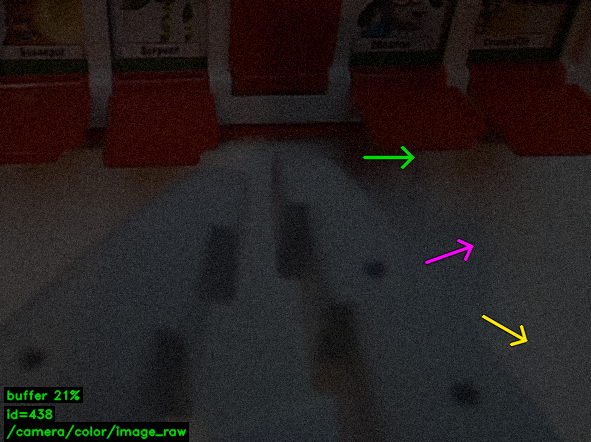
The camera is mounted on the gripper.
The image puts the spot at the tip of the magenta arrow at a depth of 201 mm.
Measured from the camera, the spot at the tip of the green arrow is 200 mm away.
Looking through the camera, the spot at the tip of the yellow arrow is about 200 mm away.
